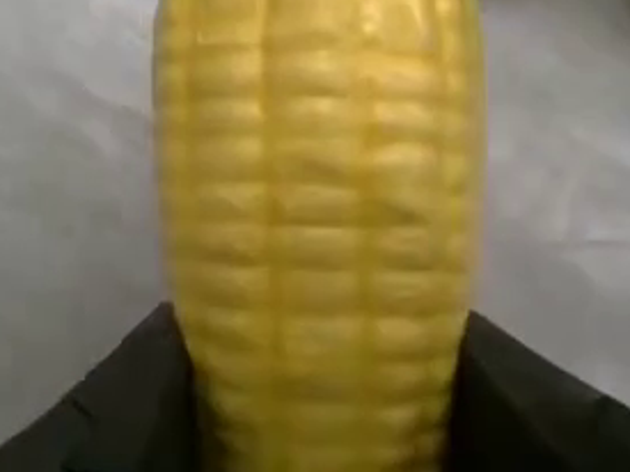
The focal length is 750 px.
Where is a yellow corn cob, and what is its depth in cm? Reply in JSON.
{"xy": [317, 138], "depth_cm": 7.7}
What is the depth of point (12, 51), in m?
0.15
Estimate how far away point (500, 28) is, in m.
0.15
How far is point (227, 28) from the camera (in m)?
0.08
